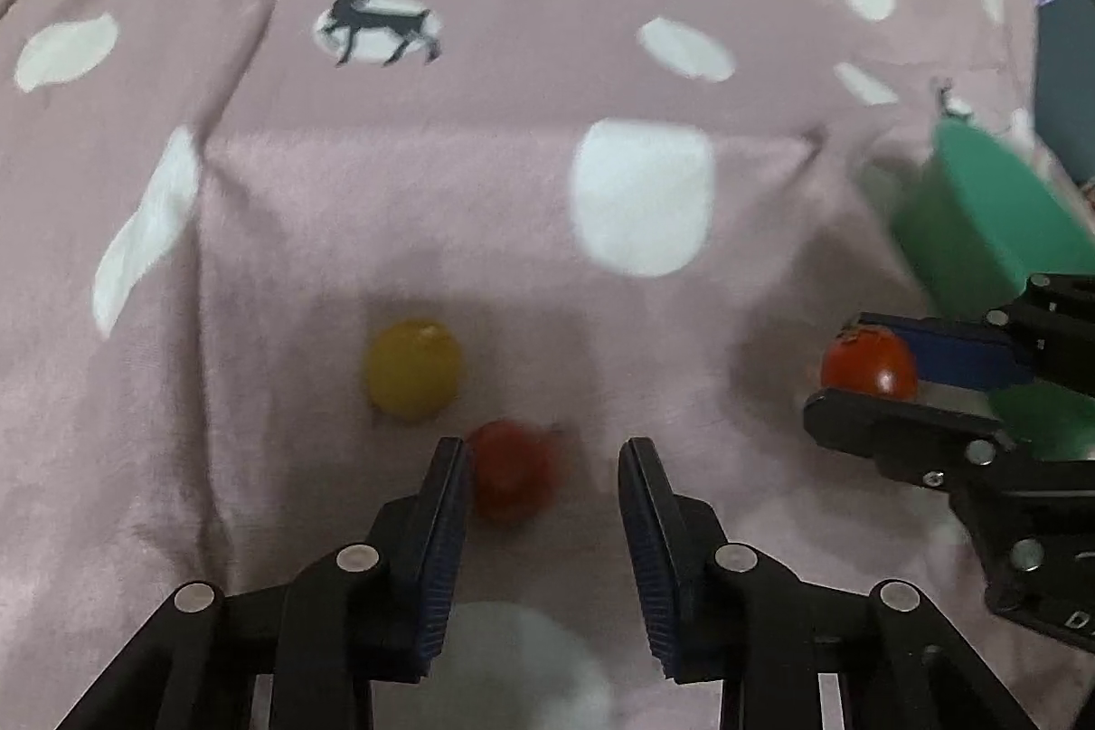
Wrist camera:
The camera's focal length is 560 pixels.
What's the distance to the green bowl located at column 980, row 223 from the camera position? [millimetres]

171mm.

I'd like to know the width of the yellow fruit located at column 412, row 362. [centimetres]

2.6cm.

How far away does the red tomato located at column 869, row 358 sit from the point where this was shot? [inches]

5.0in.

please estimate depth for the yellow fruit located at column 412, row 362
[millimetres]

144mm.

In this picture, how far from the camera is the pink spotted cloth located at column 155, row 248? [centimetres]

12.6cm.

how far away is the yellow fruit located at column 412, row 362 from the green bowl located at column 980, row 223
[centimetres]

21.6cm.

